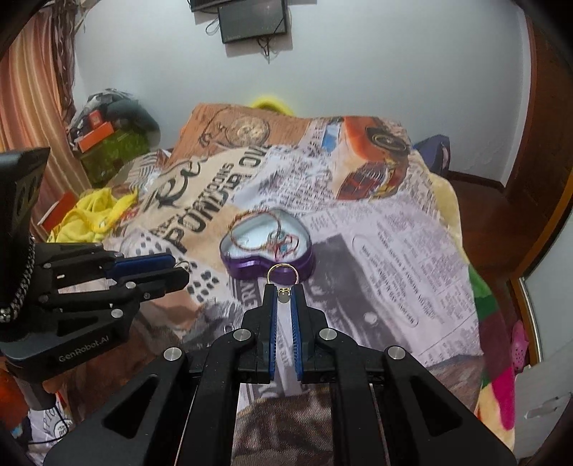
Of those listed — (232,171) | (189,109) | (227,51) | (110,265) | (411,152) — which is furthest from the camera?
(189,109)

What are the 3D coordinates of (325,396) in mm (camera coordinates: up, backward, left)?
(-120, -133, -35)

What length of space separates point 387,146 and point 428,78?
102.5cm

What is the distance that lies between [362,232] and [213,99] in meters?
1.48

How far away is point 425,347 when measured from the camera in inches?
5.68

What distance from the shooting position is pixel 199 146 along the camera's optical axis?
0.57m

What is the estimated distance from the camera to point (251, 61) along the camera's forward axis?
1.05 metres

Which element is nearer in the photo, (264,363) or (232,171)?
(264,363)

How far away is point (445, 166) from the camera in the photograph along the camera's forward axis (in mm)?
1029

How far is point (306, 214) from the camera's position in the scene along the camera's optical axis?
12.32 inches

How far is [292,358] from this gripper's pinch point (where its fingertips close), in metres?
0.07

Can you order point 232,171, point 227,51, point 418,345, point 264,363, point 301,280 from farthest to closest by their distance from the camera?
point 227,51 → point 232,171 → point 301,280 → point 418,345 → point 264,363

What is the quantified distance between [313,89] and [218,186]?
118.0cm

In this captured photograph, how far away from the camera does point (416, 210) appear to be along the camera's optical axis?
303 mm

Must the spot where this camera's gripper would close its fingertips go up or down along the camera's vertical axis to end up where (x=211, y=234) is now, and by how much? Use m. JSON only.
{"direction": "up", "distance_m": 0.040}

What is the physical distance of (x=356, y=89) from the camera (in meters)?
1.09

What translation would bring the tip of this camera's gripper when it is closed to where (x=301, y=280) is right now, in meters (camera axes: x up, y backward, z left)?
(-0.008, -0.096, -0.022)

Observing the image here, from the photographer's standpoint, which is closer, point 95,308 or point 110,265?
point 95,308

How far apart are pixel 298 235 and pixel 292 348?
0.12 metres

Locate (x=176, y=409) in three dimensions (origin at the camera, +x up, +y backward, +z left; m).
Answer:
(-0.055, -0.048, 0.032)

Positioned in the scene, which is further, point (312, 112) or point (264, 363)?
point (312, 112)

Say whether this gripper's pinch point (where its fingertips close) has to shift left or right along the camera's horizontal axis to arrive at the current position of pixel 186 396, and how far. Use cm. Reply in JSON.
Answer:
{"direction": "left", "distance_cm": 3.3}

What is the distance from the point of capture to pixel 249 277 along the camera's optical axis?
238 millimetres

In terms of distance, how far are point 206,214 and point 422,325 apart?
30.1 centimetres

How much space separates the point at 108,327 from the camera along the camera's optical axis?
0.257 ft

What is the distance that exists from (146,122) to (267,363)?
1847mm

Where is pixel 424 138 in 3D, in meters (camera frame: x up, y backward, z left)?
(0.693, -1.193, -1.023)
